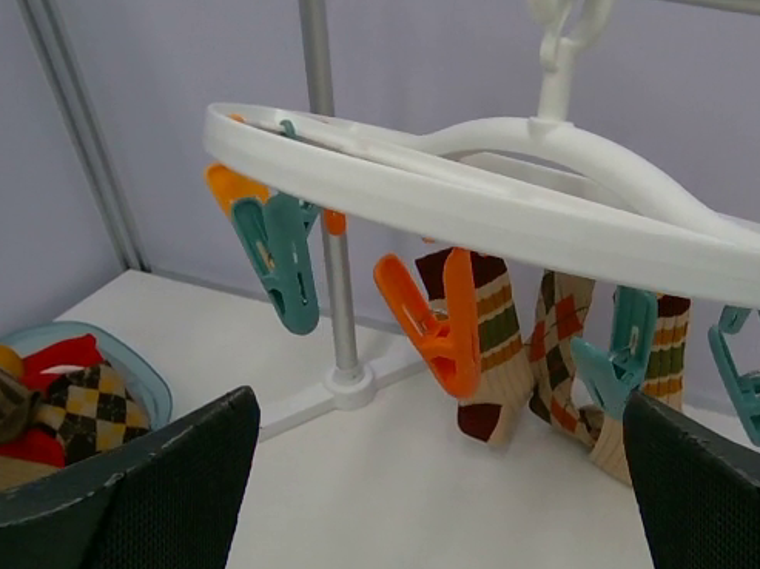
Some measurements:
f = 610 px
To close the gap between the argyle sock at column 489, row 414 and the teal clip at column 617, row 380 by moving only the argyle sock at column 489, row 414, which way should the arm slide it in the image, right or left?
right
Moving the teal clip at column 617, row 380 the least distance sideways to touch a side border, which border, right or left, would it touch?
right
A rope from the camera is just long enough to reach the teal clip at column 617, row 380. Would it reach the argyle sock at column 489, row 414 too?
no
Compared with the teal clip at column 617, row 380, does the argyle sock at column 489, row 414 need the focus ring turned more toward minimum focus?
no
